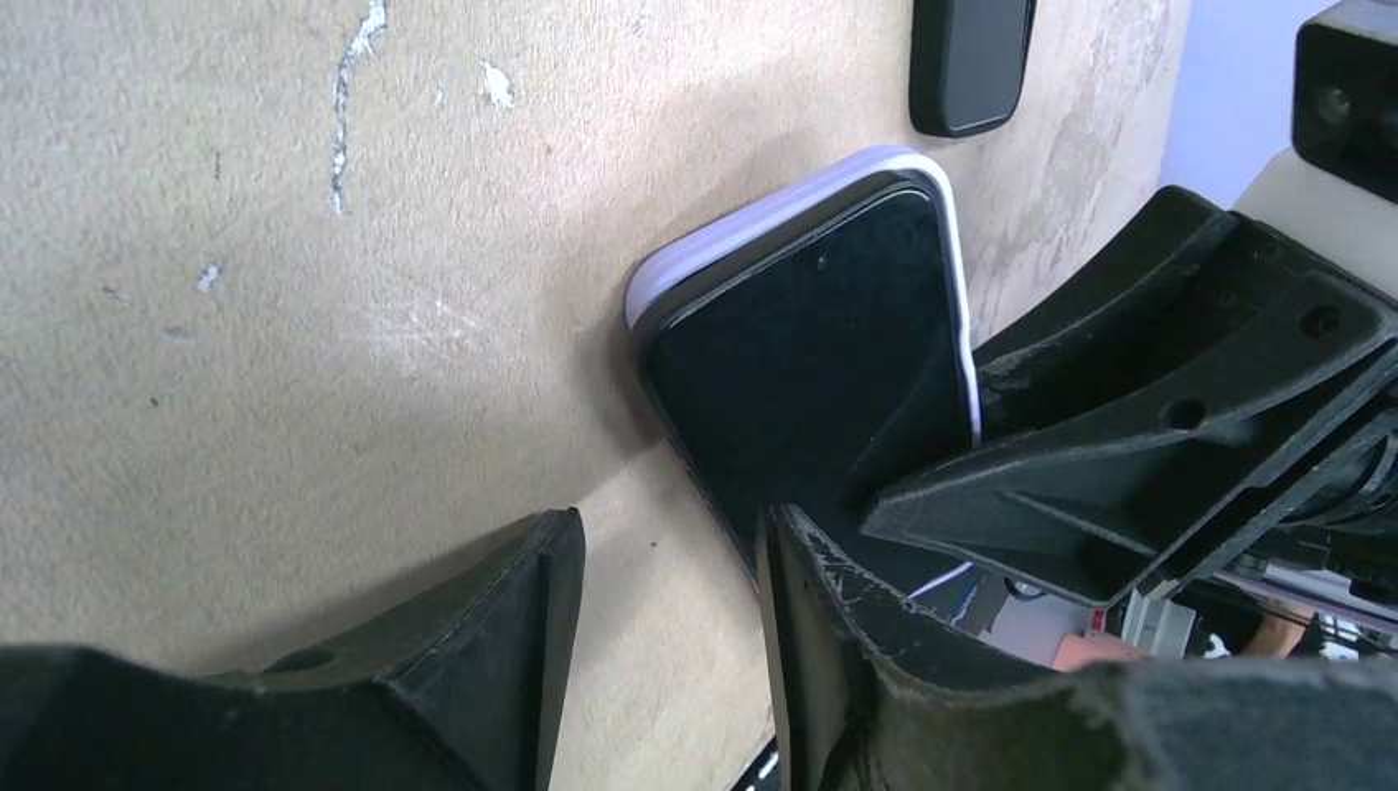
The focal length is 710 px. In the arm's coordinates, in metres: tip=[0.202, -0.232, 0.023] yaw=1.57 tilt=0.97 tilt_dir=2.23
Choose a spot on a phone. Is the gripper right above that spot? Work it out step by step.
Phone: pixel (798, 305)
Going straight down, the gripper lands at: (608, 495)
Error right in the image ≈ 0.028 m
Error up in the image ≈ 0.043 m
Image right, in the arm's axes = (cos(yaw), sin(yaw)) = (cos(1.57), sin(1.57)) = (0.001, 1.000)
Image up, in the arm's axes = (-sin(yaw), cos(yaw)) = (-1.000, 0.001)
Move = error right × image right + error up × image up = 0.028 × (0.001, 1.000) + 0.043 × (-1.000, 0.001) = (-0.043, 0.028) m
Target = tip + move = (0.202, -0.232) + (-0.043, 0.028) = (0.159, -0.204) m
Length of the move = √((-0.043)² + 0.028²) = 0.051 m
Lined up (within 0.02 m)? 0.051 ≥ 0.02, so no
